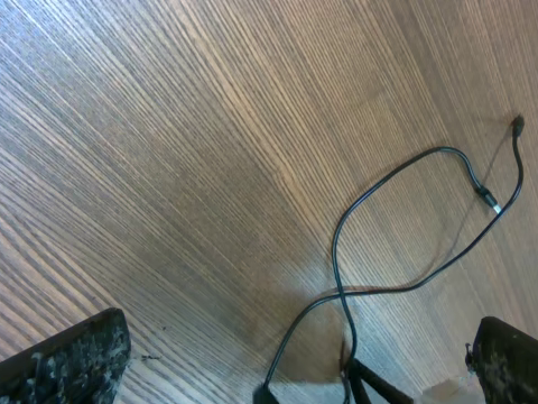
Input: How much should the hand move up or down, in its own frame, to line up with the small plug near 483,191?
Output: 6.4 cm down
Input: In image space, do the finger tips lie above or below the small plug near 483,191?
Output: Below
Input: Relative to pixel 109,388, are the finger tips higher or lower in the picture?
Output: Higher
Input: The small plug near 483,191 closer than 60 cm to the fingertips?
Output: Yes
